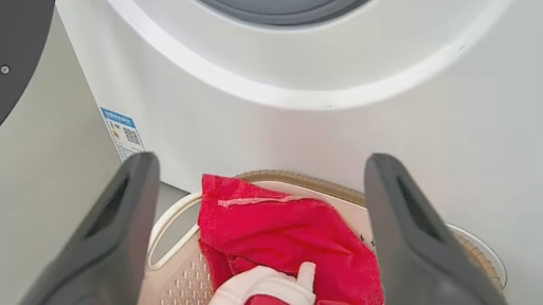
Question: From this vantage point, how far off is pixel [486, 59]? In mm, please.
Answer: Looks like 375 millimetres.

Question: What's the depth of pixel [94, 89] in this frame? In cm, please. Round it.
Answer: 71 centimetres or so.

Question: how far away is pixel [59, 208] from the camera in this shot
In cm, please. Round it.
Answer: Roughly 80 centimetres.

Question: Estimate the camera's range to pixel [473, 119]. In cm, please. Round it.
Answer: I'd estimate 41 centimetres.

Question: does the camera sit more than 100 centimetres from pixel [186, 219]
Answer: no

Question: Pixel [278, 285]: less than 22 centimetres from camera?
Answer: no

